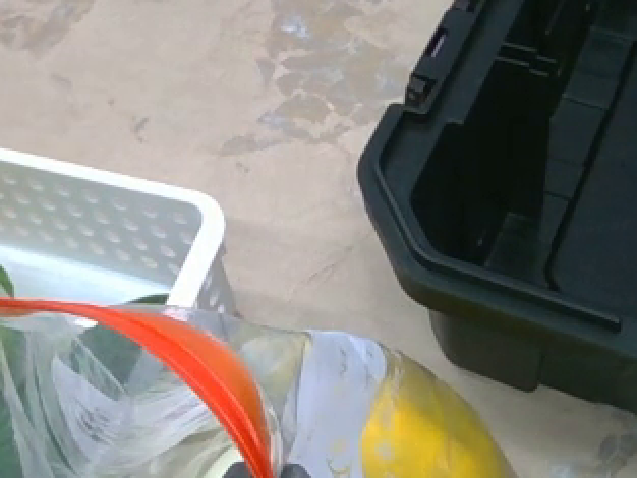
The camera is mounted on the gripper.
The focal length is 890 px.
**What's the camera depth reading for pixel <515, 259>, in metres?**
In this image, the depth of pixel <515, 259> is roughly 0.414 m.

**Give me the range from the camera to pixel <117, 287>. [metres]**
From the lens, pixel <117, 287> is about 0.439 m away.

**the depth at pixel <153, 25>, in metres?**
In this image, the depth of pixel <153, 25> is roughly 0.544 m.

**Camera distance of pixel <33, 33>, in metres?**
From the lens, pixel <33, 33> is about 0.556 m away.

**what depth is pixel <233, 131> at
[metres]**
From the viewpoint of this photo, pixel <233, 131> is 0.487 m away.

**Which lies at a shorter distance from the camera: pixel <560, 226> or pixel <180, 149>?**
In the depth comparison of pixel <560, 226> and pixel <180, 149>, the closer one is pixel <560, 226>.

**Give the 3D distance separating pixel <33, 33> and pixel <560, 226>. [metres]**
The straight-line distance between pixel <33, 33> and pixel <560, 226> is 0.349 m.

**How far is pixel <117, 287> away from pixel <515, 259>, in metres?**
A straight line from pixel <117, 287> to pixel <515, 259> would be 0.195 m long.

